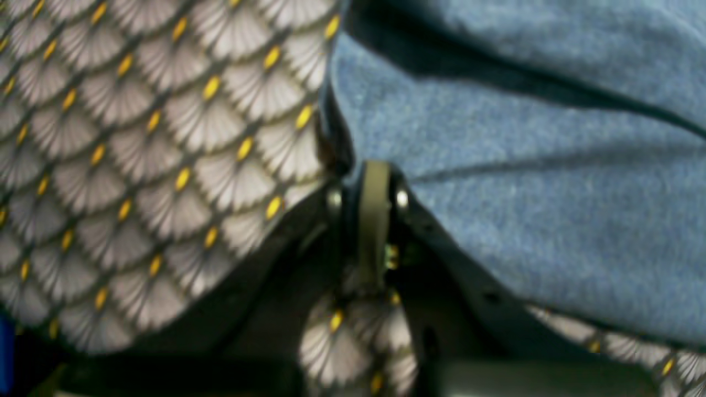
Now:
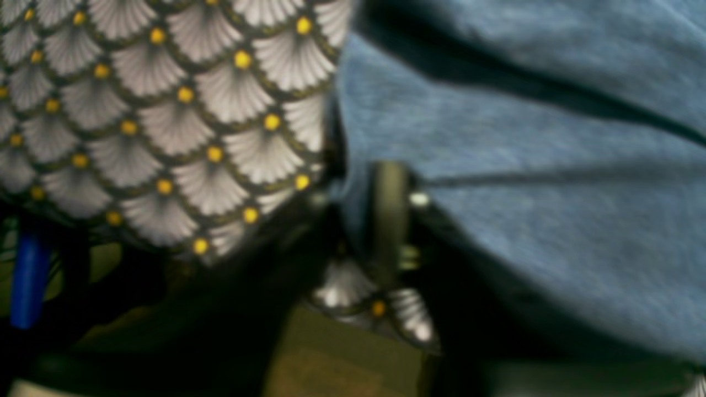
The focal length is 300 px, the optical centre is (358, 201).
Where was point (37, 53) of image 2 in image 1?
out of view
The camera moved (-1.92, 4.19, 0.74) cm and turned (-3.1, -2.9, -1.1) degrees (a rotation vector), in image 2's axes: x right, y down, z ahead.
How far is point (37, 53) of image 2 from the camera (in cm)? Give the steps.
Match in image 1: out of view, so can't triangulate
Depth ~ 12.6 cm
